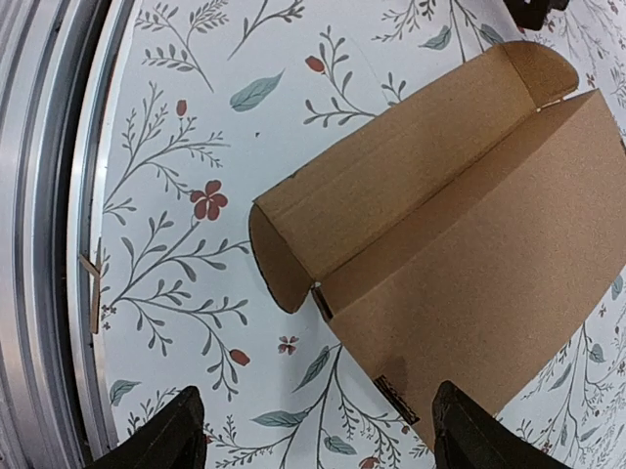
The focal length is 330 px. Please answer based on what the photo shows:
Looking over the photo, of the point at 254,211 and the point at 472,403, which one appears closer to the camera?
the point at 472,403

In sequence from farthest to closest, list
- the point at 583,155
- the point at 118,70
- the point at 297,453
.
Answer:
1. the point at 297,453
2. the point at 118,70
3. the point at 583,155

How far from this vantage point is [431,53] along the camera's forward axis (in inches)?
6.31

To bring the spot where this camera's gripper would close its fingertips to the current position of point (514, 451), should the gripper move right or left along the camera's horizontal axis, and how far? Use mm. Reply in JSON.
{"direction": "right", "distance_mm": 42}

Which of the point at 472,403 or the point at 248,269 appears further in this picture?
the point at 248,269

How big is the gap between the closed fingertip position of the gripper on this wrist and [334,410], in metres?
0.087

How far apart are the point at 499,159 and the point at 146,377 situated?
0.698 ft

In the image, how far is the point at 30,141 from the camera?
0.454 feet

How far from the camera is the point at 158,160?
14.9 centimetres

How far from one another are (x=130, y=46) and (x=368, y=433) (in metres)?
0.257

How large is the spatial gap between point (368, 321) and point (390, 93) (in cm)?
11.5

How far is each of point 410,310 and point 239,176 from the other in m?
0.097

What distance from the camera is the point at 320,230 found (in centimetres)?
15.6

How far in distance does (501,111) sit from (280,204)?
136 millimetres

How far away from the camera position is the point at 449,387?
3.34 inches

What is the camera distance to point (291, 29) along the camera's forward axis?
0.152 m

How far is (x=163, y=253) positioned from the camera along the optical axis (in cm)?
15.2

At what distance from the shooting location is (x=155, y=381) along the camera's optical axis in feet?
0.509

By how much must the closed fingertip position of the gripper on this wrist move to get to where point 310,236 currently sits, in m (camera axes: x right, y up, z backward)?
(-0.003, 0.051, -0.062)

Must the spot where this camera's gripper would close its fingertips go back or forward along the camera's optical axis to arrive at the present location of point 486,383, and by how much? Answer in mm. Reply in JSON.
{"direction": "forward", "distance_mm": 25}

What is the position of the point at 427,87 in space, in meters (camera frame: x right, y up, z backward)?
(0.060, 0.077, -0.159)

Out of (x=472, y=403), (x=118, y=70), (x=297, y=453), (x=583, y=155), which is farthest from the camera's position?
(x=297, y=453)

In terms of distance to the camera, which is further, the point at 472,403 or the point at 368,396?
the point at 368,396

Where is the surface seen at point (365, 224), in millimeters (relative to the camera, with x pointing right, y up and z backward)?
(24, 4, -158)

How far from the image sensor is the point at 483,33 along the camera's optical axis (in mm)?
163

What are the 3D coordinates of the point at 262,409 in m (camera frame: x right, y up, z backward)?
(-0.028, -0.096, -0.163)

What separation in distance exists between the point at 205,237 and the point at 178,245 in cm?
1.5
